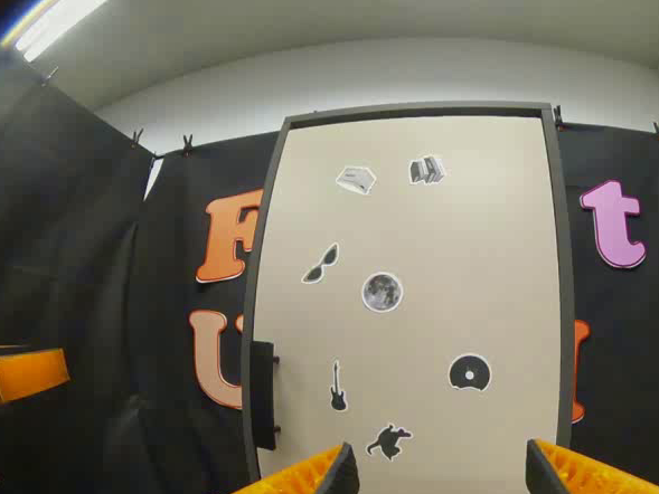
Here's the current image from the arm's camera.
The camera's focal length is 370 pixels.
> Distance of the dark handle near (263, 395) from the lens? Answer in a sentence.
Measured from the camera, the dark handle near (263, 395) is 39 centimetres away.
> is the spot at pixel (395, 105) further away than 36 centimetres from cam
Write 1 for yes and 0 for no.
1
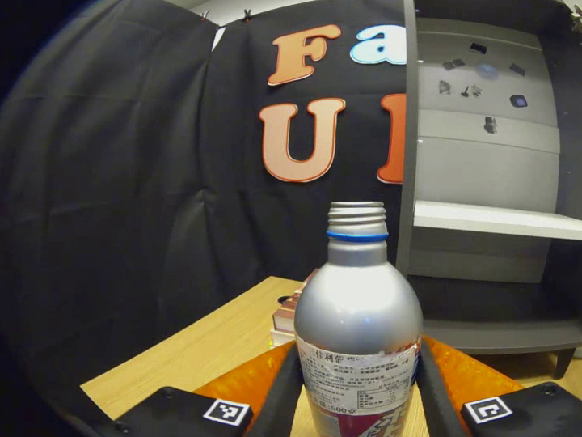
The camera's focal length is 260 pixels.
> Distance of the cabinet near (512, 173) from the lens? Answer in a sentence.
Measured from the camera, the cabinet near (512, 173) is 42 centimetres away.
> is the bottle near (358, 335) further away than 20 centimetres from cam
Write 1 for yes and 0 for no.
0
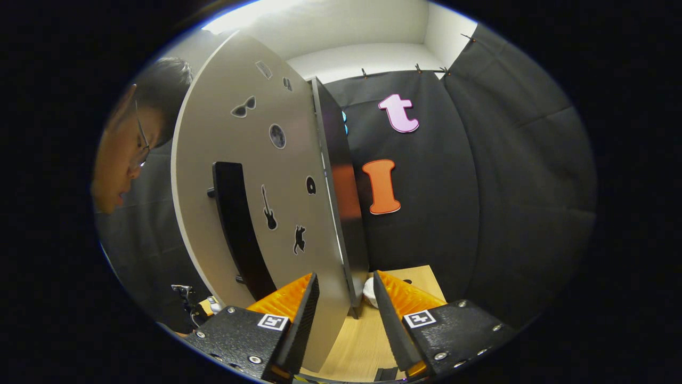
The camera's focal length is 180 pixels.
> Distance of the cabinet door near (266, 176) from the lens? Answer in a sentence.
Measured from the camera, the cabinet door near (266, 176) is 17 centimetres away.
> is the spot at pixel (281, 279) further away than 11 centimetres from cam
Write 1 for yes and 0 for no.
1
